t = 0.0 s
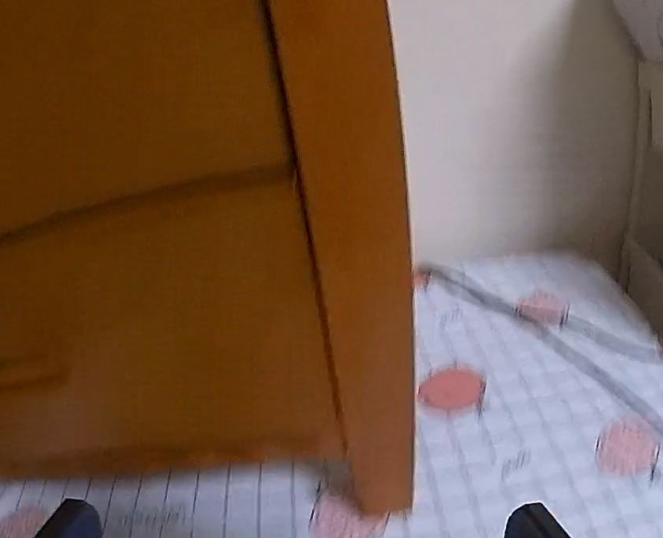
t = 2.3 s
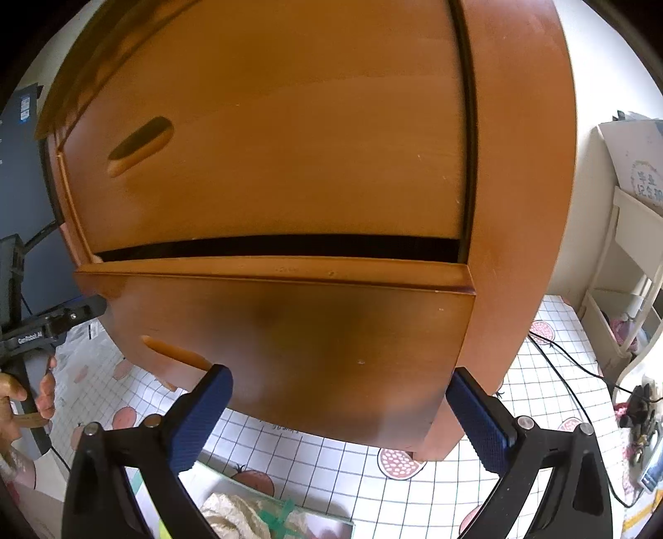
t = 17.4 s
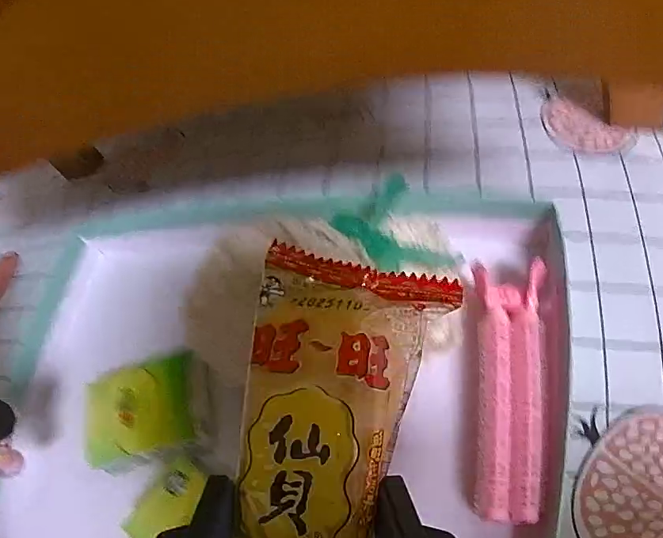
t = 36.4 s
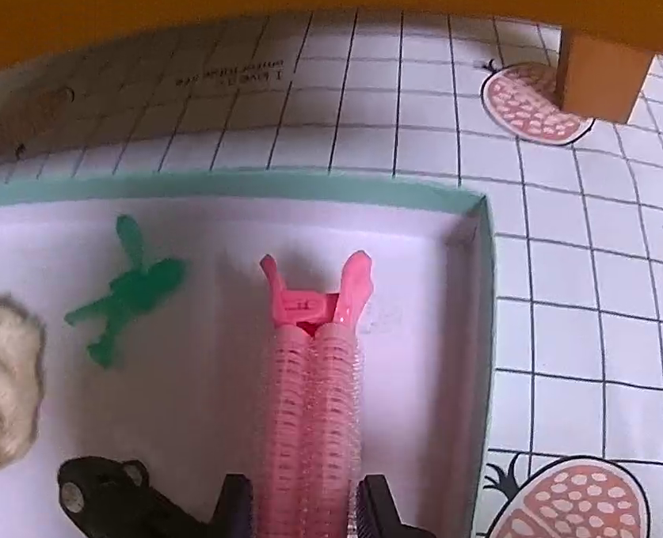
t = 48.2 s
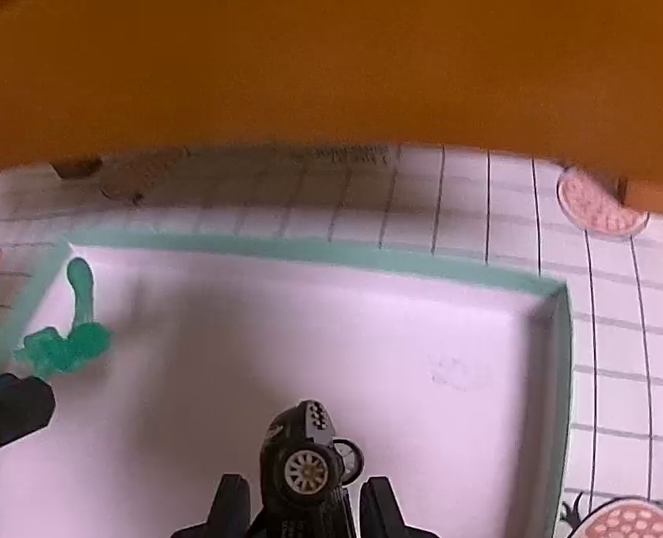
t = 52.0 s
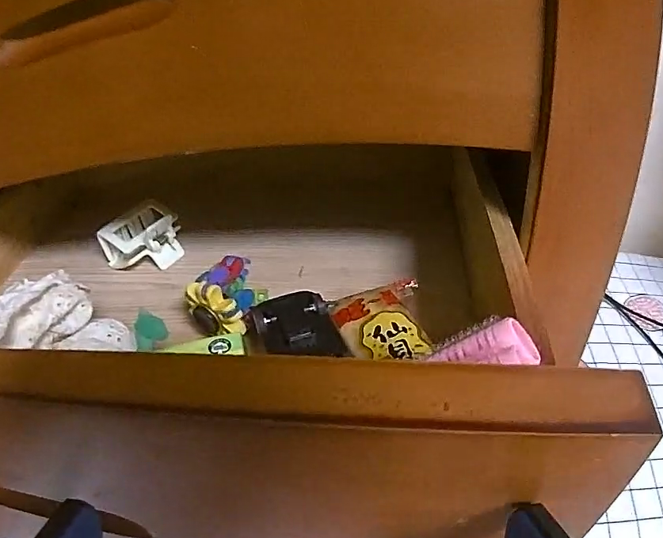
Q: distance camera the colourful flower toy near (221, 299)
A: 23.6 cm
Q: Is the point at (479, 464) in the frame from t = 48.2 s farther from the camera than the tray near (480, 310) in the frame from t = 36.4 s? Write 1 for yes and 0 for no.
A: 1
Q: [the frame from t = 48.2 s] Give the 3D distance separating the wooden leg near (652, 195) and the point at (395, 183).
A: 16.3 cm
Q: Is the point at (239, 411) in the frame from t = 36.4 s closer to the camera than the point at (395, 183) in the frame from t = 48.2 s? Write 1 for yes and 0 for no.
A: 1
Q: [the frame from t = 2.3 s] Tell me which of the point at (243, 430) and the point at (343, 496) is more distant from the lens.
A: The point at (243, 430)
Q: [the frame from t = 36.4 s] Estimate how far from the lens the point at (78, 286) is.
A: 20.7 cm
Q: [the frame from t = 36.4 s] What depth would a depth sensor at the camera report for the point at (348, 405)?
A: 12.2 cm
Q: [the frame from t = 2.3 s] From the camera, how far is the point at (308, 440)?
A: 28.7 cm
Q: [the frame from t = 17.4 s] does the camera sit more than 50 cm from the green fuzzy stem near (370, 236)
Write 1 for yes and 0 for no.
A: 0
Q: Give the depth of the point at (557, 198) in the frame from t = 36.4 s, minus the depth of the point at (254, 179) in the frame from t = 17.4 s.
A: -11.1 cm
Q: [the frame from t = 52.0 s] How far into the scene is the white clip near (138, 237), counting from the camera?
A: 31.2 cm
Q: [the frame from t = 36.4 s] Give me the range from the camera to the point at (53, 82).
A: 31.6 cm
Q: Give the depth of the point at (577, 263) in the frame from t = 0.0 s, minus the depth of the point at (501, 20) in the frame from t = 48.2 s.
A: 54.7 cm
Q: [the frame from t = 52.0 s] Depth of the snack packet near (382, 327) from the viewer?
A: 22.3 cm
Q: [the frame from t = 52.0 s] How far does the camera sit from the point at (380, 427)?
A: 8.9 cm
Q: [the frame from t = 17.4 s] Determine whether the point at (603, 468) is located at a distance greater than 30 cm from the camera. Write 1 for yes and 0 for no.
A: 0
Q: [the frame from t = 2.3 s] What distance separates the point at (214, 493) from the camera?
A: 19.7 cm
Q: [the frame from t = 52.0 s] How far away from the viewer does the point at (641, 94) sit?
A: 16.0 cm
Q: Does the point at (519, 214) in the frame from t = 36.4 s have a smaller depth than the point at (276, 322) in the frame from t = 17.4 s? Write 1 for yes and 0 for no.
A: 0
